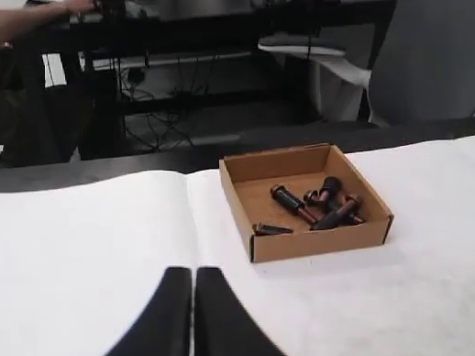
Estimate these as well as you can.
The width of the box is 15.6 cm.
The camera is separated from the box by 59.4 cm.
